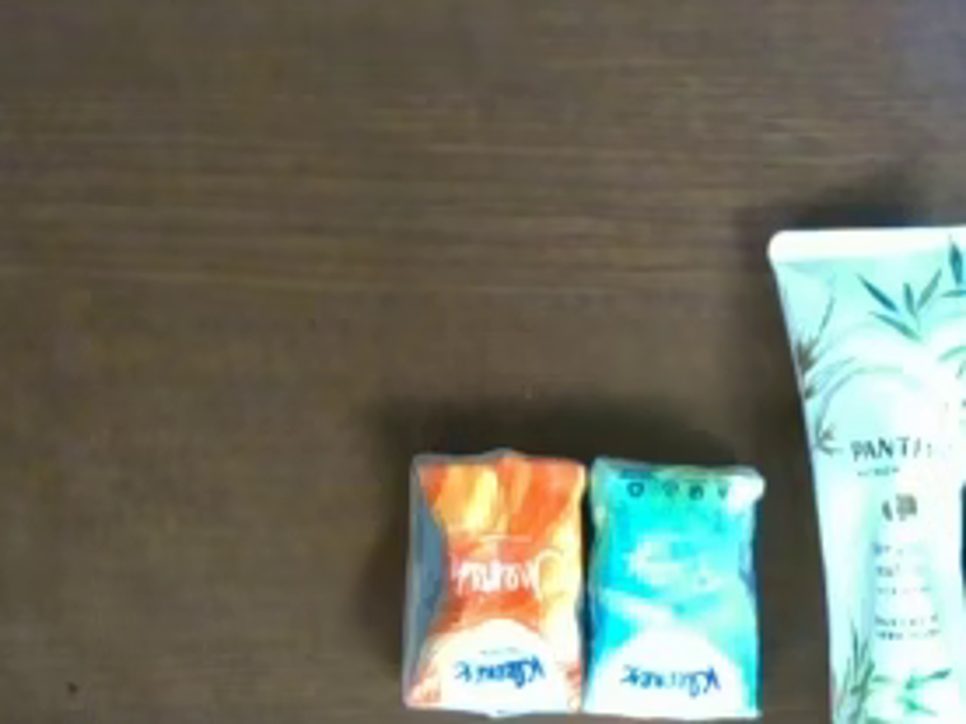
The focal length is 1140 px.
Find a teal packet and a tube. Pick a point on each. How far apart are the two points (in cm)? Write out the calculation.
Teal packet: at (673, 512), depth ≈ 32.5 cm
Tube: at (901, 295), depth ≈ 32.1 cm
Offset in the image plane ≈ 8.9 cm
Depth offset = 32.5 − 32.1 = 0.4 cm
Distance = √(offset in the image plane² + depth offset²) = √(8.9² + 0.4²) = 8.9 cm
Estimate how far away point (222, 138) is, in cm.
34.8
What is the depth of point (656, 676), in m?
0.33
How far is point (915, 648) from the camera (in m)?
0.31
